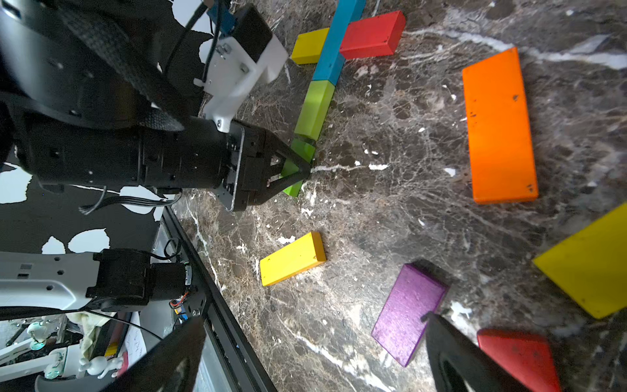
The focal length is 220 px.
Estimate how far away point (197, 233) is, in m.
0.454
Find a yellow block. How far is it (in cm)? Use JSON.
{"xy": [297, 257], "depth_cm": 23.1}
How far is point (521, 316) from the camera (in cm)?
12.5
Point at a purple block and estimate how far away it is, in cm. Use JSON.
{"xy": [416, 294], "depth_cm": 15.0}
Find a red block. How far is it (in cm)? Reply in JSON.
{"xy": [373, 34], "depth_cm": 21.1}
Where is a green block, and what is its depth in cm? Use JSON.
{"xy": [321, 90], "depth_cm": 24.9}
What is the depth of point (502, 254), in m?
0.135
